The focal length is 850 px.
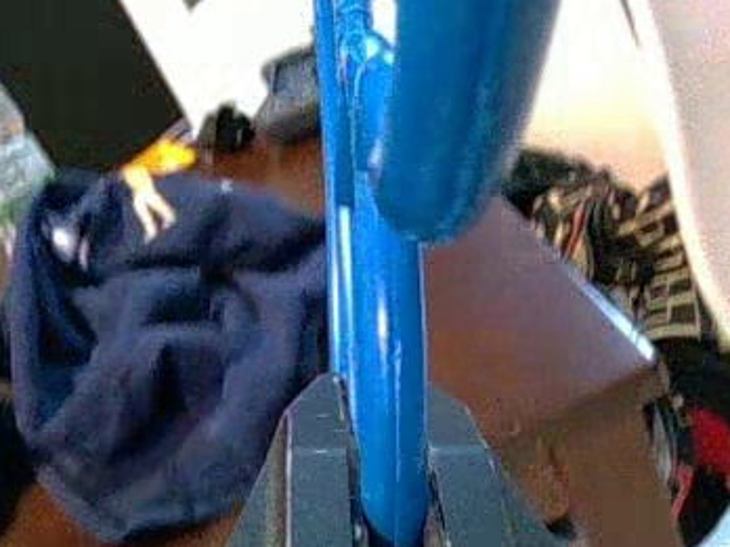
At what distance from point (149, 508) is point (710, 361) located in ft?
1.66

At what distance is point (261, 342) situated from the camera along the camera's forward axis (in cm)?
40.4

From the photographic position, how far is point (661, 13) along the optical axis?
651mm

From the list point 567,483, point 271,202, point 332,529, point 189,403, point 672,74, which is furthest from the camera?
point 672,74

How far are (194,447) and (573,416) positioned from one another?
161mm

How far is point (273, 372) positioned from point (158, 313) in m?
0.09

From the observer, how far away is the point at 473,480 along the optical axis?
80 mm

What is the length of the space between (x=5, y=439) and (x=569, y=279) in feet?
1.02

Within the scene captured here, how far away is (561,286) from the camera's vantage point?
384 mm

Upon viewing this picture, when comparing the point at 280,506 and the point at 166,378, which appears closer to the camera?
the point at 280,506

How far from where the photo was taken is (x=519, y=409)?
0.33 m

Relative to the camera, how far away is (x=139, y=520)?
1.156ft

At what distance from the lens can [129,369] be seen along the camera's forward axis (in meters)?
0.39

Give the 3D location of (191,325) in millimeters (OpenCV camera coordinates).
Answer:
(-85, 25, 411)

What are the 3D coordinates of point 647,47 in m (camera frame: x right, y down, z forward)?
(0.204, -0.165, 0.646)

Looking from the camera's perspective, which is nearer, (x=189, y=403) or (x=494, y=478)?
(x=494, y=478)

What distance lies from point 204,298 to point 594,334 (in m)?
0.21

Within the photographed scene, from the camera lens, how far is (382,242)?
0.08 metres

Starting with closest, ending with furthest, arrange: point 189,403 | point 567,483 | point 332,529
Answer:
point 332,529, point 567,483, point 189,403

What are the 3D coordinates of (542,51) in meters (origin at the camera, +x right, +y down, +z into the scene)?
(0.010, -0.013, 0.051)

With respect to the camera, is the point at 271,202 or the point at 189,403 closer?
the point at 189,403

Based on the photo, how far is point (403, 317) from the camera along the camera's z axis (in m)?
0.08

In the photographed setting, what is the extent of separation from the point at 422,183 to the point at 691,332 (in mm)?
702
